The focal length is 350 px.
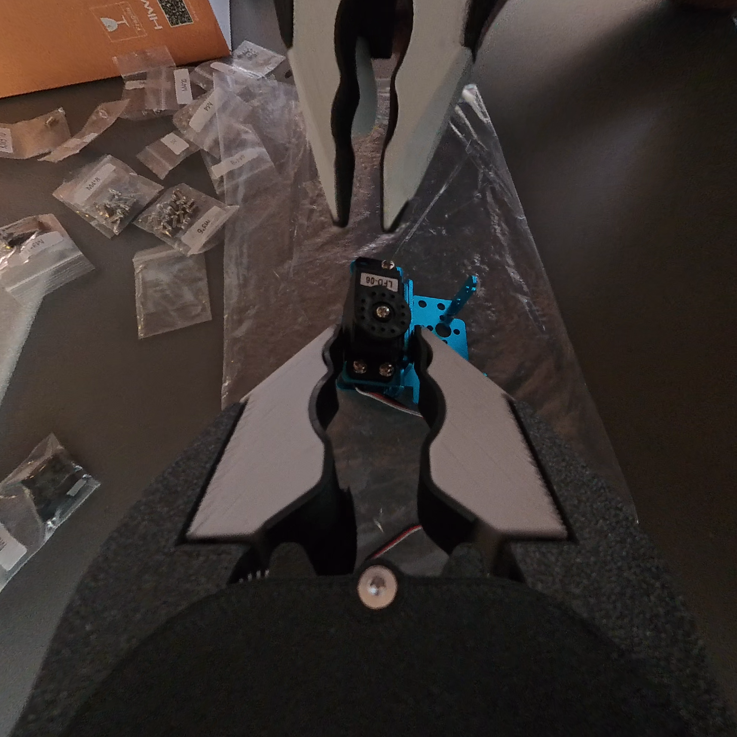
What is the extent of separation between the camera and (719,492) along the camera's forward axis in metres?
0.14

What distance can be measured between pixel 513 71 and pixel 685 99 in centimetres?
11.1

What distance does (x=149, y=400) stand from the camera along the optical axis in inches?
7.11

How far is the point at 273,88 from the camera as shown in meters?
0.25

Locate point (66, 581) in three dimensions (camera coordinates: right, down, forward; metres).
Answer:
(-0.129, 0.092, 0.157)

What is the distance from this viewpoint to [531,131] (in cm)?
21.4

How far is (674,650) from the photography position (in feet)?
0.15

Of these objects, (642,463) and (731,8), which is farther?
(731,8)

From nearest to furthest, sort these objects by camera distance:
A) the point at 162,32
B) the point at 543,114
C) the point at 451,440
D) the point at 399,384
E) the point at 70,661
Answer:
1. the point at 70,661
2. the point at 451,440
3. the point at 399,384
4. the point at 543,114
5. the point at 162,32

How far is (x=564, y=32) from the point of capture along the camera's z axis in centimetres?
24.0

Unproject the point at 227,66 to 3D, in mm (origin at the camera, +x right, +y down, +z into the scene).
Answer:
(-100, -217, 251)

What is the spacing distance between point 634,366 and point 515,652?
16.5 centimetres

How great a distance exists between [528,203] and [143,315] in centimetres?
22.8

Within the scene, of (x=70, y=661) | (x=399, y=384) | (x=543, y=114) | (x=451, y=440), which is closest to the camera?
(x=70, y=661)

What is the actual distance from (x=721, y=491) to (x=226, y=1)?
44.6 centimetres

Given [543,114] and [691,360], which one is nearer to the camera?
[691,360]

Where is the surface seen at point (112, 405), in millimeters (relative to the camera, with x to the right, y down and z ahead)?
(-128, 19, 181)

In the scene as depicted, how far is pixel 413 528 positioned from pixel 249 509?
10.0cm

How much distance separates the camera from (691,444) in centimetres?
14.8

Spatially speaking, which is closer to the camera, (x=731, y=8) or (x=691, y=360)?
(x=691, y=360)

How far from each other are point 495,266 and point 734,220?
0.14 meters

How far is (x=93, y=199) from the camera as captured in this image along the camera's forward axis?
222 millimetres

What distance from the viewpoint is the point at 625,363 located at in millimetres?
162
